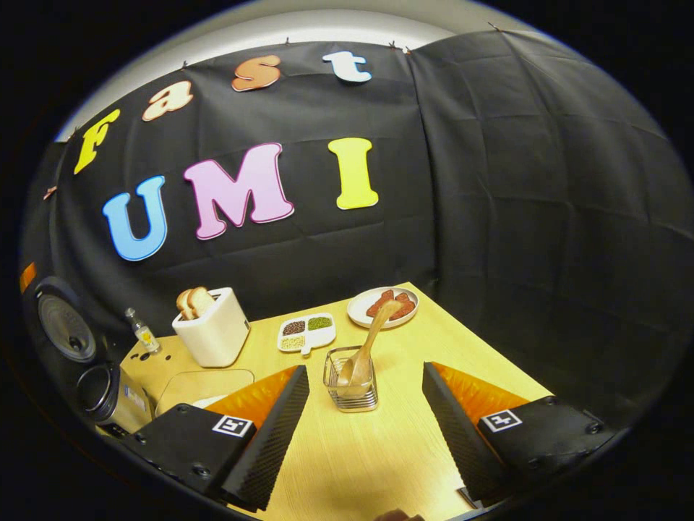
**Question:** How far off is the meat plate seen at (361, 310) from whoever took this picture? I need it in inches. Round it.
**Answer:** approximately 26 in

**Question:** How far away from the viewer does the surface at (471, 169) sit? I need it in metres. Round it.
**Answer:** approximately 0.80 m

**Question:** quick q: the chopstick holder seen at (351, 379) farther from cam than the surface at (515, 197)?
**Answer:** no

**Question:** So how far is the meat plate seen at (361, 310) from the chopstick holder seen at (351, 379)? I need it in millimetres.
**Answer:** approximately 353 mm

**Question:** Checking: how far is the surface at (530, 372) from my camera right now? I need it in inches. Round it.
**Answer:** approximately 28 in

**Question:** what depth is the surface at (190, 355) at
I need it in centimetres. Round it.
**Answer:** approximately 53 cm

